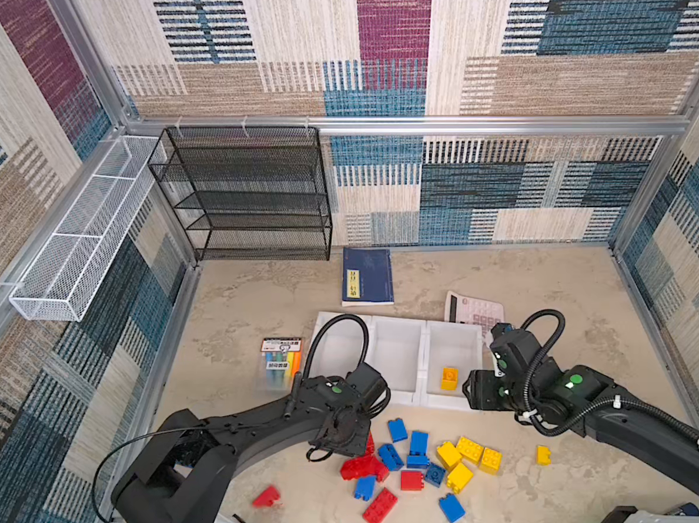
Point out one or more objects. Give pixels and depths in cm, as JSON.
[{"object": "yellow studded lego", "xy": [468, 448], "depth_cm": 86.7}, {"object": "dark blue book", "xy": [367, 271], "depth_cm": 116.7}, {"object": "white wire mesh basket", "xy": [55, 284], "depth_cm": 71.1}, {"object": "black wire shelf rack", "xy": [238, 193], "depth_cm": 111.3}, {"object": "blue lego", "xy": [452, 509], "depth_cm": 80.7}, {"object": "yellow lego", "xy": [460, 478], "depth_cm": 82.9}]
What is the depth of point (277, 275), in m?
1.18
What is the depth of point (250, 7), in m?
0.79
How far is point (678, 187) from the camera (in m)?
1.01
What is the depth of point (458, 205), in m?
1.17
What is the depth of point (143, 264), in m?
1.04
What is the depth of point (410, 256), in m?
1.21
